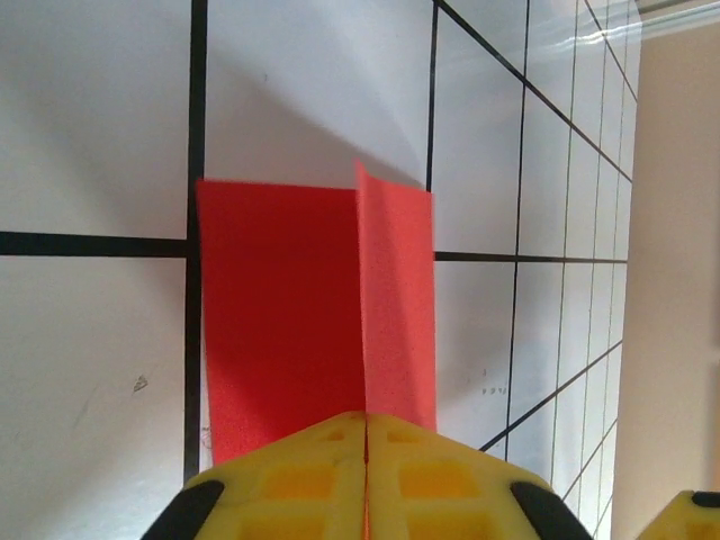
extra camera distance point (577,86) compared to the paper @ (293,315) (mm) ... 214
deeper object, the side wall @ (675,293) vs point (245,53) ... side wall @ (675,293)
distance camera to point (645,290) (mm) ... 587
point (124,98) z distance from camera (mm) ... 86
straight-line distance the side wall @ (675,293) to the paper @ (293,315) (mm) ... 621
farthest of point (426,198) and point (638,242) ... point (638,242)
